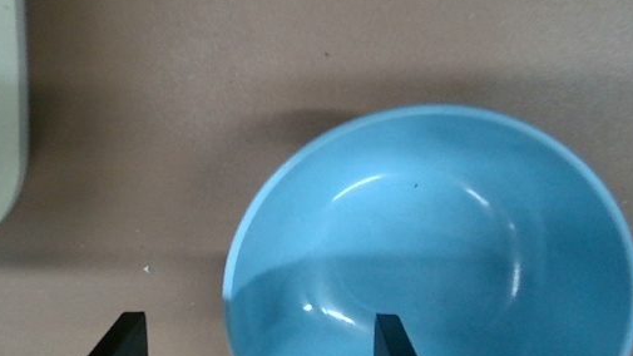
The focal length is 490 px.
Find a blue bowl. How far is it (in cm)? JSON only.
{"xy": [435, 275], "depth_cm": 20.5}
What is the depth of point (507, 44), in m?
0.20
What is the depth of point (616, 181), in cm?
20.7
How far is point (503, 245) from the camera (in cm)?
19.9
